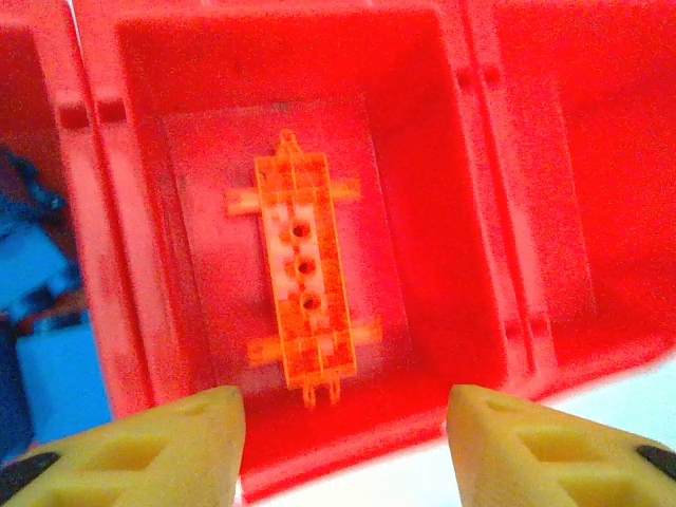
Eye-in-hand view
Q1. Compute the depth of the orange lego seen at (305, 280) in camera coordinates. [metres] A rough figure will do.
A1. 0.18

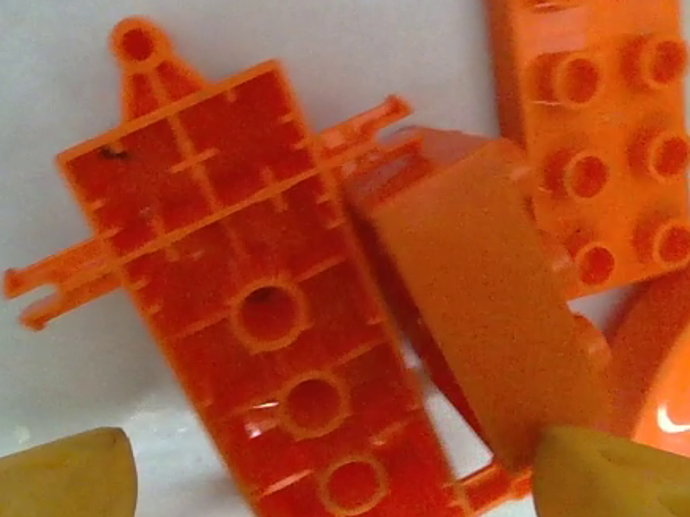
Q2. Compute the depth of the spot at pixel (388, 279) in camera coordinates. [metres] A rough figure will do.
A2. 0.09

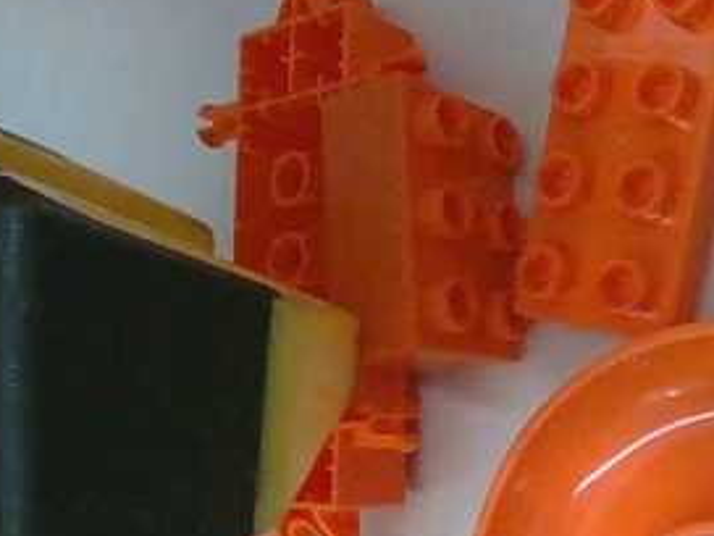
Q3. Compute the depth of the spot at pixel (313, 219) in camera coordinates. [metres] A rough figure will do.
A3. 0.21

